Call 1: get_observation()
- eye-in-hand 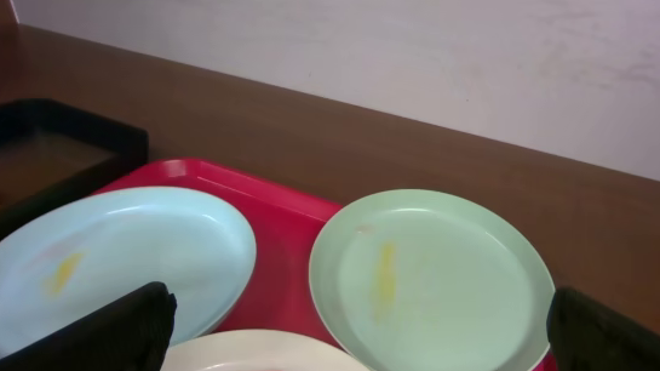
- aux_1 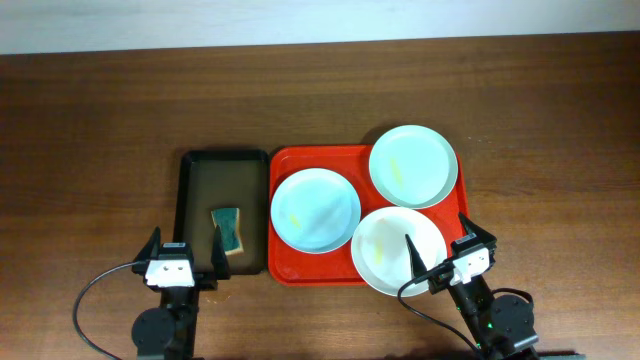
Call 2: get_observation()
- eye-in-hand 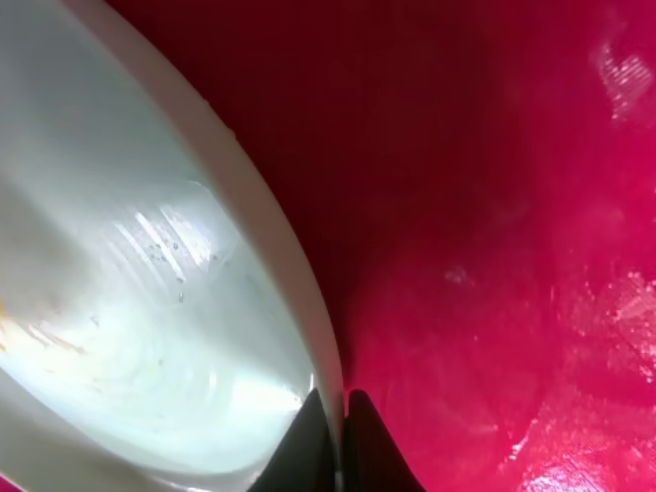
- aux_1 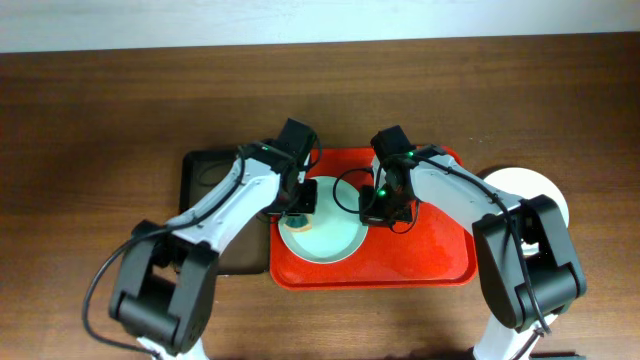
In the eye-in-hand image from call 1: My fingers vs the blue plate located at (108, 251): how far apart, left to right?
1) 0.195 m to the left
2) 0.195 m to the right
1
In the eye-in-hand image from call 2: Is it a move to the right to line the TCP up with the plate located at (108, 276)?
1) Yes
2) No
2
